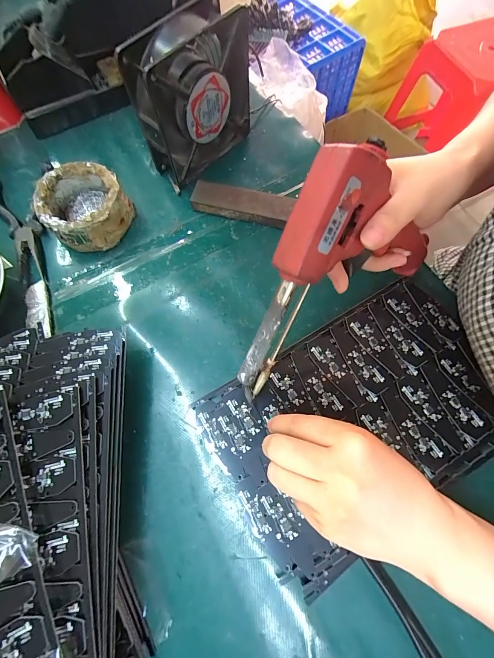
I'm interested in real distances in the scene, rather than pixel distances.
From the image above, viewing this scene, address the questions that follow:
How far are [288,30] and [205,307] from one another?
3.671 ft

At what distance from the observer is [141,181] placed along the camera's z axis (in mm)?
344

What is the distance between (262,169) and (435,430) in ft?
1.060

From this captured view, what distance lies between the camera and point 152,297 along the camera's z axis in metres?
0.292

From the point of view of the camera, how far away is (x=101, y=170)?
0.297 metres

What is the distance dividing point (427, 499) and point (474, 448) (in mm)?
94

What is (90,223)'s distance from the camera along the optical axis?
0.915ft

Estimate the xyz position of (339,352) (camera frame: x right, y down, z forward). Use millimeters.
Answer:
(82, 21, 259)

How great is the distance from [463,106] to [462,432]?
1.188 m

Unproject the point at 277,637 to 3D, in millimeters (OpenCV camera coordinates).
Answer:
(22, 217, 205)

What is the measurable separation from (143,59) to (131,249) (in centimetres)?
16.1

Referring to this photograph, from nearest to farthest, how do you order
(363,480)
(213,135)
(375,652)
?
(363,480) < (375,652) < (213,135)

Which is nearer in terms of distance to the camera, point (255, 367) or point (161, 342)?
point (255, 367)

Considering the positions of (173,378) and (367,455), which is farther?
(173,378)

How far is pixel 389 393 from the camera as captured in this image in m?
0.247

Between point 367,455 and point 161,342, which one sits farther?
point 161,342

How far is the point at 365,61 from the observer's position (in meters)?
1.101

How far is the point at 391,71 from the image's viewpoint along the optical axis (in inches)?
45.15

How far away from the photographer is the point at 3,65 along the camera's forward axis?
32.6 centimetres

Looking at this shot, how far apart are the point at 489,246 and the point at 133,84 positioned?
1.041 ft

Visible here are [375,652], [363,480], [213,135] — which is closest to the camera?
[363,480]

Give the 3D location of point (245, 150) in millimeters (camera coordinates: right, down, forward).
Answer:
(-2, -219, 359)

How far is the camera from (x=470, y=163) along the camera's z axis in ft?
0.681
